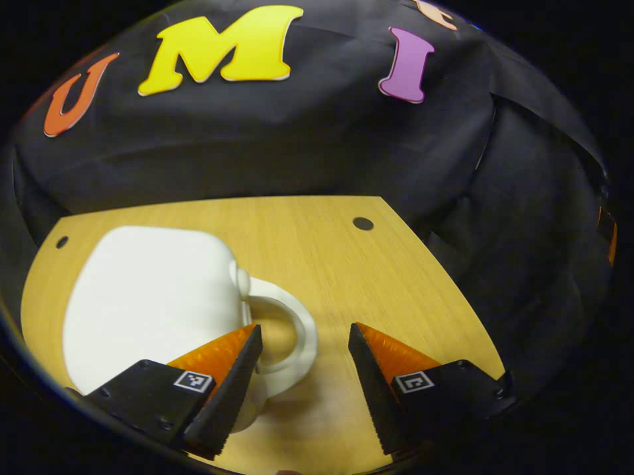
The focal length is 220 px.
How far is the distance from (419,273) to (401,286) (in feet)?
0.225

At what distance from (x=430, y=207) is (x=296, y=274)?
596 mm

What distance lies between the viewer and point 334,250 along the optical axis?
448mm

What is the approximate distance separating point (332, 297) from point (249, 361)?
0.270 metres

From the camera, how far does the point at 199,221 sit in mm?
454

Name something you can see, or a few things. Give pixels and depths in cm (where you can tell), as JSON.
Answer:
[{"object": "white suitcase", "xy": [155, 297]}, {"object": "wooden table", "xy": [405, 283], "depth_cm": 40.2}]

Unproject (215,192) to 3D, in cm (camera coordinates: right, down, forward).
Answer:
(-25.5, -12.9, 47.4)

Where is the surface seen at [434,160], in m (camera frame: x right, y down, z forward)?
(0.377, -0.279, 0.551)

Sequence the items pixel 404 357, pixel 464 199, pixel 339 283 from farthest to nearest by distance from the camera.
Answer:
pixel 464 199 → pixel 339 283 → pixel 404 357

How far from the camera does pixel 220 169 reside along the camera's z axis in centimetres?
43.0

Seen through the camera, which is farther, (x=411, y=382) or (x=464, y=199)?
(x=464, y=199)

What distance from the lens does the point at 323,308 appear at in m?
0.339

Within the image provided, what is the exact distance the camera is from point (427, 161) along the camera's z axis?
548 mm

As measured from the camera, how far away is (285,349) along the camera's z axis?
0.895 ft

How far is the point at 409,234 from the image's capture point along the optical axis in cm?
53.1

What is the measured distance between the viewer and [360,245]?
18.60 inches

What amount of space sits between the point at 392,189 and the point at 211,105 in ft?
1.845

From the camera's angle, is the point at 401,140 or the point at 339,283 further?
the point at 401,140
